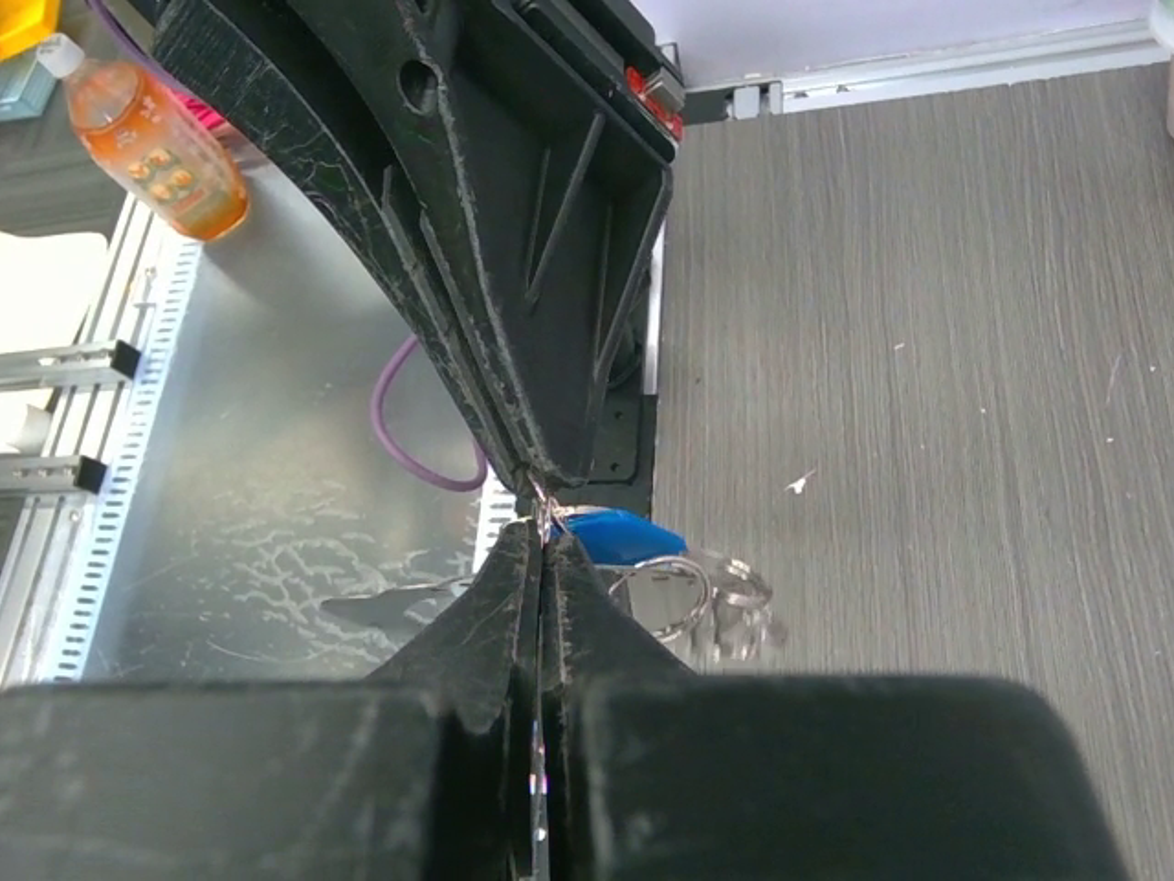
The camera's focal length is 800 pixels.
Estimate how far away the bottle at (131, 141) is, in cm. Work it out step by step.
Actual span: about 8.7 cm
Edge pixels: (104, 170), (175, 98)
Apparent span = sqrt((175 - 104)^2 + (170 - 98)^2) = 101 px
Distance from the camera = focal length * actual span / apparent span = 800 * 8.7 / 101 = 68.9 cm
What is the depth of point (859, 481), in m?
0.524
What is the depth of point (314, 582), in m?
0.614
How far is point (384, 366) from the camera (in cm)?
67.1
